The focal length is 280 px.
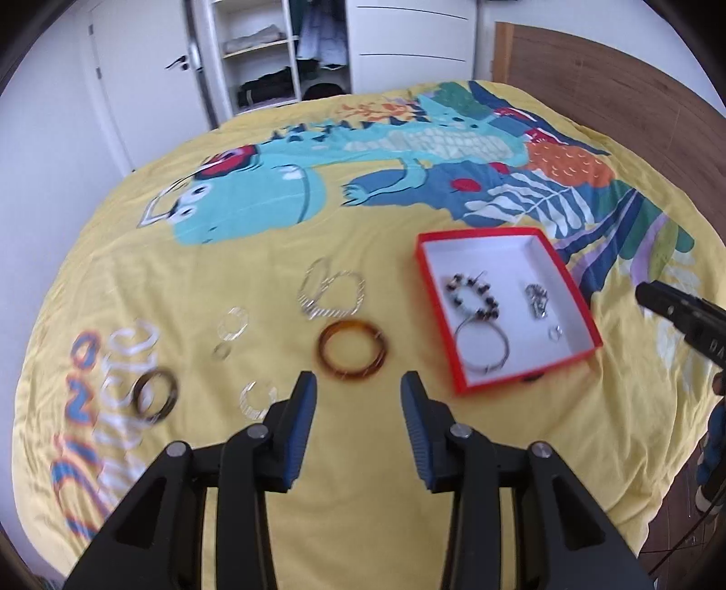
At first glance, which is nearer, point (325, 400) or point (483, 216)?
point (325, 400)

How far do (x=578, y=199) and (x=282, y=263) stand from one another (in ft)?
2.005

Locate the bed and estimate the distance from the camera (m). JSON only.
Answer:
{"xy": [191, 254], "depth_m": 0.406}

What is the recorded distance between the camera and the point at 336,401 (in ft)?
0.882

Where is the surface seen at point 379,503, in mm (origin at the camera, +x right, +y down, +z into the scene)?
(18, 179, 205)

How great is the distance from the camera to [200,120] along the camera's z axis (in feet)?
4.357

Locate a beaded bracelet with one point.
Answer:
(472,295)

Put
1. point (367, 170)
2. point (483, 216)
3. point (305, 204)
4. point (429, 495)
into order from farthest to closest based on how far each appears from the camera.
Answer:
point (367, 170) → point (305, 204) → point (483, 216) → point (429, 495)

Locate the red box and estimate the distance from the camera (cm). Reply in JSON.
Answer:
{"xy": [573, 291], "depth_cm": 29.5}

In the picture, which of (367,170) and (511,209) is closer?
(511,209)

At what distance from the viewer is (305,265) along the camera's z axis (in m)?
0.372

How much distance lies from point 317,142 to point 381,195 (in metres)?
0.326

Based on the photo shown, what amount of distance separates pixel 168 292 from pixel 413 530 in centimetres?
44.8

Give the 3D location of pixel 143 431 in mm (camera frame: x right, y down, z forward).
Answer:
(-262, 152, 235)

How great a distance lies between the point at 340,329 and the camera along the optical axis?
316 millimetres

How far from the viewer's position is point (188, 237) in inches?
17.12

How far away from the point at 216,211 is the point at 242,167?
0.180 metres

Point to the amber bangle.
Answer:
[352, 348]

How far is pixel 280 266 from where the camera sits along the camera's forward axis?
37.4cm

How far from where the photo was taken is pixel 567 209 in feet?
1.395

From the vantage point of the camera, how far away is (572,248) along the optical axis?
363mm
